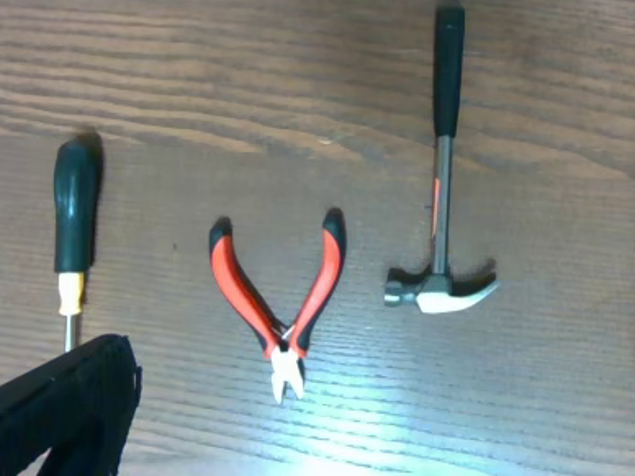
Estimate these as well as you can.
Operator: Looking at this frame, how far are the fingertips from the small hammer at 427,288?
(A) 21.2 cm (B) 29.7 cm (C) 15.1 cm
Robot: A
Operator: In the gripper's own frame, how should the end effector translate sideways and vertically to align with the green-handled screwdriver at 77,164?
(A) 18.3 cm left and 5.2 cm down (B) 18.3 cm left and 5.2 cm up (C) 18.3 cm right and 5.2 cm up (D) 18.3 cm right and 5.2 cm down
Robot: A
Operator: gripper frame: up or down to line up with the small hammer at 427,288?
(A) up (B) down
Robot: B
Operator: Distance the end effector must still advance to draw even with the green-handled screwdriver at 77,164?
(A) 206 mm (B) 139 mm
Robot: A
